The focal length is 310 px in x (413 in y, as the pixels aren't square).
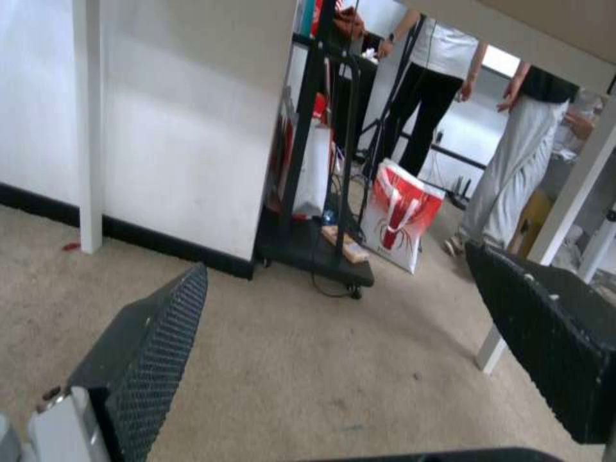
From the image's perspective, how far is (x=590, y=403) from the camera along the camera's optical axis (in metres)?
0.068

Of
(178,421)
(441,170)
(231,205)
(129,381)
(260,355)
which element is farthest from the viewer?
(441,170)

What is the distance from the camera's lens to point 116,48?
0.762m

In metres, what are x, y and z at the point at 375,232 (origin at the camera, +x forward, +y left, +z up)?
(1.425, -0.303, 0.020)

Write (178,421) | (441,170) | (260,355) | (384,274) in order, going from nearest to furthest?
(178,421)
(260,355)
(384,274)
(441,170)

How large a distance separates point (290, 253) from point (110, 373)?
96.3 cm

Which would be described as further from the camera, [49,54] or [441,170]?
[441,170]

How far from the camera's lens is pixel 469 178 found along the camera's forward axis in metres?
2.962

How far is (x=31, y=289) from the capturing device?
69.3 centimetres

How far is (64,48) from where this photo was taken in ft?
2.495

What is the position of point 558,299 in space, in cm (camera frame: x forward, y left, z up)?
(8.1, -6.5, -1.2)

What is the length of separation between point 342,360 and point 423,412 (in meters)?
0.224

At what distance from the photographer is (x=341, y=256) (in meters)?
1.124

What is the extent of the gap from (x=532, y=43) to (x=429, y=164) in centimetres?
233.5

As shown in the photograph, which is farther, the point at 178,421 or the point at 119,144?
the point at 119,144

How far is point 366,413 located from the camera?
73.3 centimetres

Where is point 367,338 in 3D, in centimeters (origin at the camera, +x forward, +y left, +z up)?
(95.2, -17.7, -22.8)

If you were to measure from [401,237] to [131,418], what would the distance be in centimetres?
138.7

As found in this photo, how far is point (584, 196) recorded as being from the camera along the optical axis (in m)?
0.818

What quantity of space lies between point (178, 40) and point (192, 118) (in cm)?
14.3

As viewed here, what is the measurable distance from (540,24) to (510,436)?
0.752m

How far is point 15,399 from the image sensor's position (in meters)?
0.518

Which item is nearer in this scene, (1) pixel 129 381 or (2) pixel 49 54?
(1) pixel 129 381
